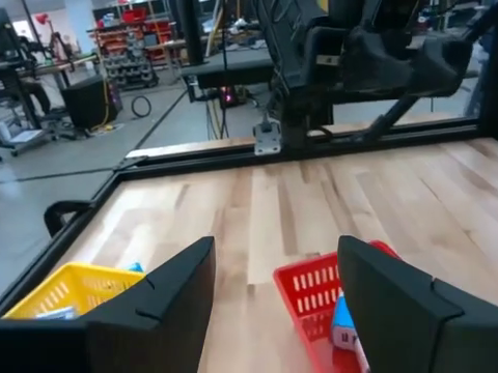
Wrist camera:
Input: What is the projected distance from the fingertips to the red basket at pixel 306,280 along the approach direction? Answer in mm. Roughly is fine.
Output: ~163 mm.
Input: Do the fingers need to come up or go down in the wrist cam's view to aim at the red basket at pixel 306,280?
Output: Down.
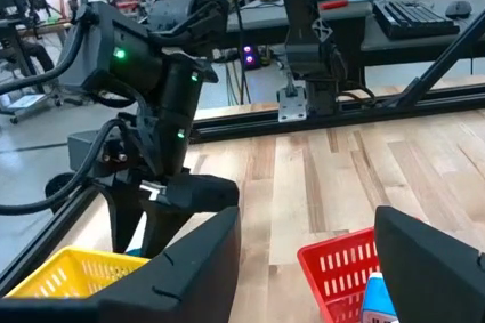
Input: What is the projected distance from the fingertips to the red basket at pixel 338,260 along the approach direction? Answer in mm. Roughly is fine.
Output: ~164 mm.
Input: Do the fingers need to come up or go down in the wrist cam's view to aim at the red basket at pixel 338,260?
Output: Down.
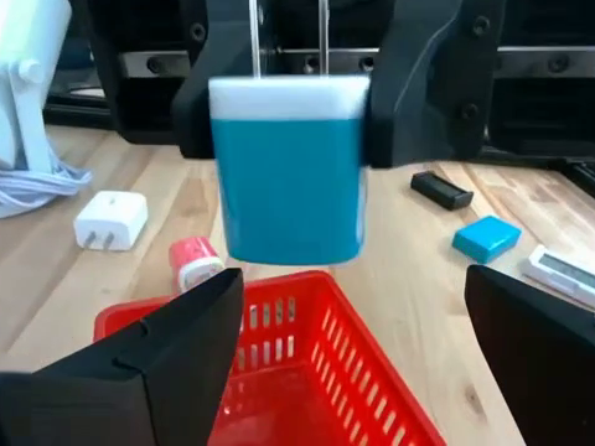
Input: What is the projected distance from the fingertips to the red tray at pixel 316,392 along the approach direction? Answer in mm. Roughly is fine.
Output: ~74 mm.
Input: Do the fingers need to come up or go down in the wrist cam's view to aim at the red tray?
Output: Down.
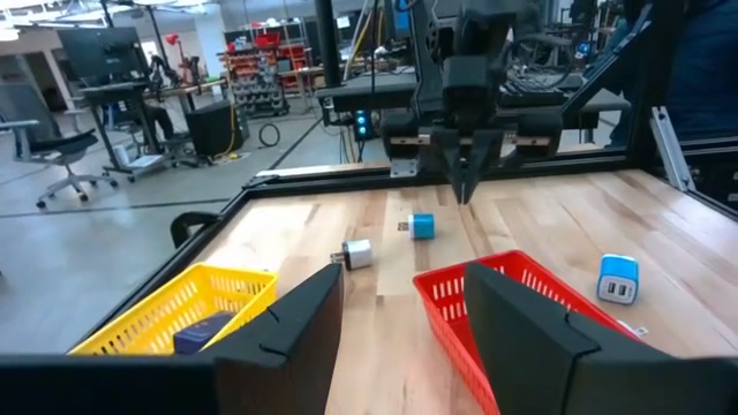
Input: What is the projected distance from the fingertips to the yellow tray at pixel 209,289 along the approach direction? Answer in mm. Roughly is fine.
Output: ~247 mm.
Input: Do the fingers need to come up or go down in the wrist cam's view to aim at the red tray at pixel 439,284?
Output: Down.
